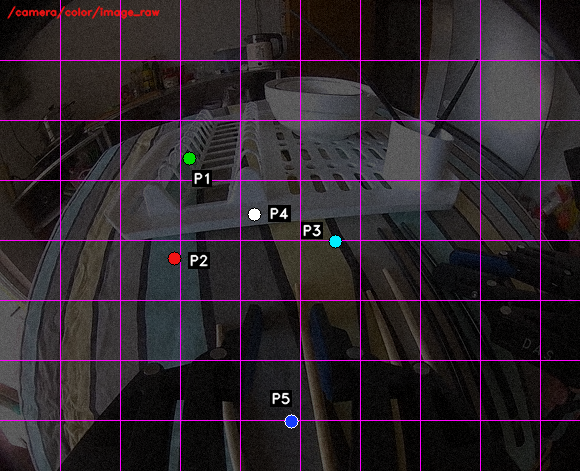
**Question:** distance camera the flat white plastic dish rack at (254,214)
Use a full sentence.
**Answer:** The flat white plastic dish rack at (254,214) has a depth from the camera of 166 millimeters.

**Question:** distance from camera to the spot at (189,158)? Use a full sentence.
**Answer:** The depth at the spot at (189,158) is 229 millimeters.

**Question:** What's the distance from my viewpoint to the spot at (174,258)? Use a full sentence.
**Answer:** The depth of the spot at (174,258) is 158 millimeters.

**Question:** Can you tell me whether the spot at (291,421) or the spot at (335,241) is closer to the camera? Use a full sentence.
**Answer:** Checking the spot at (291,421) against the spot at (335,241), the one with less depth is the spot at (291,421).

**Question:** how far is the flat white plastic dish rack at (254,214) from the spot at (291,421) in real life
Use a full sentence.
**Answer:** The spot at (291,421) and the flat white plastic dish rack at (254,214) sit about 141 millimeters from each other.

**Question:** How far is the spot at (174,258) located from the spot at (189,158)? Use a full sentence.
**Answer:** Going straight from the spot at (174,258) to the spot at (189,158) covers 140 millimeters.

